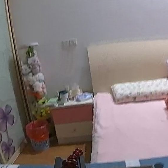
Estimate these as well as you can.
how far pixel column 50, row 41 from pixel column 19, row 43
Report lengths in meters.
=> 0.40 m.
depth check: pixel column 50, row 41 beyond pixel column 132, row 137? Write 1 for yes and 0 for no.
=> 1
whether pixel column 160, row 89 is farther from the viewer than pixel column 133, row 76
Write 1 for yes and 0 for no.
=> 0
